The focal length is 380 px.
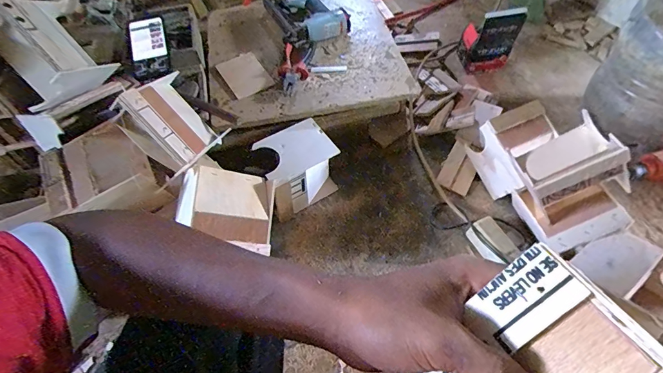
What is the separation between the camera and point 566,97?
39.03 inches

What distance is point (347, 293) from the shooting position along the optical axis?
0.216m

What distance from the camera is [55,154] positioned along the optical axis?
665mm

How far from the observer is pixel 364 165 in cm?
88.4

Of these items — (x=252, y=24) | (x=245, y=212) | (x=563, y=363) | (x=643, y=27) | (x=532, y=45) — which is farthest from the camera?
(x=532, y=45)

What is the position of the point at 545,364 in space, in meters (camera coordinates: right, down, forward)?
(0.107, 0.089, 0.189)

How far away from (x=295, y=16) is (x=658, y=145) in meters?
0.879

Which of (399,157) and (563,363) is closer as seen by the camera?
(563,363)

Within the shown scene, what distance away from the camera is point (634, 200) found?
0.799 m

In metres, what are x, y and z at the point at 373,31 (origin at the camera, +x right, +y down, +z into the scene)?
(0.101, -0.372, 0.910)

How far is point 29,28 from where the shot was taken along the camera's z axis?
0.583 metres

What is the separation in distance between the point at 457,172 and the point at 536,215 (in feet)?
0.636

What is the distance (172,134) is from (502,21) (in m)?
0.841

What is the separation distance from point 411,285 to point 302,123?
59.7cm

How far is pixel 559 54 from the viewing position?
42.89 inches

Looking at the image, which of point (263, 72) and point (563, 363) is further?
point (263, 72)

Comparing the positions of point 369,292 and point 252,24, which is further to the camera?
point 252,24

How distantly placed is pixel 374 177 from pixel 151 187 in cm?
45.8

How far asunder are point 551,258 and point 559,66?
3.543 ft

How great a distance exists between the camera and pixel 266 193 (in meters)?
0.681

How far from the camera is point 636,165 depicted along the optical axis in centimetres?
79.8

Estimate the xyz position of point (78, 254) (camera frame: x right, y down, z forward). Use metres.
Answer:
(-0.185, 0.050, 0.278)

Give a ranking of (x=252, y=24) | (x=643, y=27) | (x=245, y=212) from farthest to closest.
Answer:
(x=252, y=24), (x=643, y=27), (x=245, y=212)
